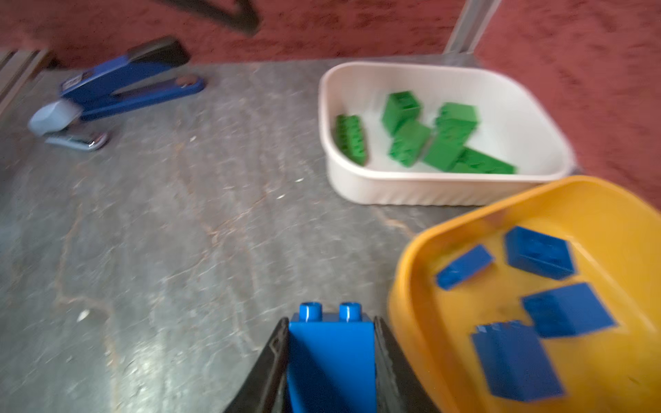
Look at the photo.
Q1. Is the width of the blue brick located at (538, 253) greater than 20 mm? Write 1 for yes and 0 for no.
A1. 1

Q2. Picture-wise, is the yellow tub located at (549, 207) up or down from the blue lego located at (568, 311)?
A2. up

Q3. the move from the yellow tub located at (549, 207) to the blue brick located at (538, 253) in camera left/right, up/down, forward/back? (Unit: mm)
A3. left: 30, then down: 39, then back: 20

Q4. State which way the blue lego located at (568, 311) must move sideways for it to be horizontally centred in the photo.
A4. left

